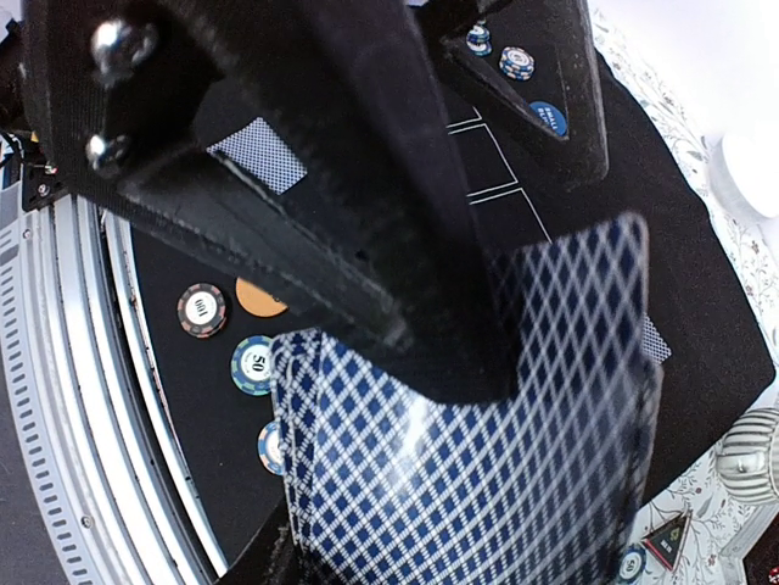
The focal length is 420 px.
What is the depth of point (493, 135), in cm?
38.5
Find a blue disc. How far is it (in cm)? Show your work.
Position in the image: (250, 366)
Endpoints: (251, 336), (251, 395)
Size in pixels = 395 − 336 = 59 px
True size ≈ 4.2 cm
Distance = focal length × true size / size in pixels = 420 × 4.2 / 59 = 29.9 cm
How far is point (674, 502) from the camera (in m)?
0.297
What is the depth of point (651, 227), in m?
0.379
